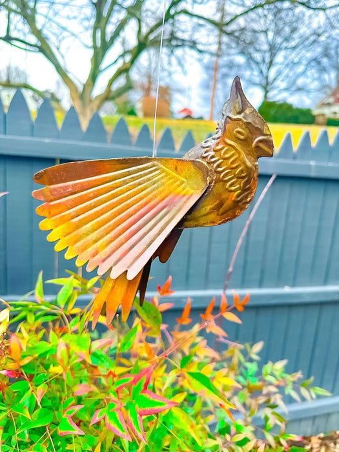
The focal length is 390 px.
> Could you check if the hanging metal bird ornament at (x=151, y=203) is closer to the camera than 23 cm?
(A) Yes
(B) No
B
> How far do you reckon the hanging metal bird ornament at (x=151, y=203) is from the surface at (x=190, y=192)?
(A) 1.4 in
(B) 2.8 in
A
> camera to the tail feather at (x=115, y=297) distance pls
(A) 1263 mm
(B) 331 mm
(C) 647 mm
B
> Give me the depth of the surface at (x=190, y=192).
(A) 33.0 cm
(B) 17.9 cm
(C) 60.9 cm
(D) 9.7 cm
A
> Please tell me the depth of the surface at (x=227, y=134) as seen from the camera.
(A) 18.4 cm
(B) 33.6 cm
B
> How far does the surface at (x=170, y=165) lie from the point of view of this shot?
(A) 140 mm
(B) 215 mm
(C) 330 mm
C
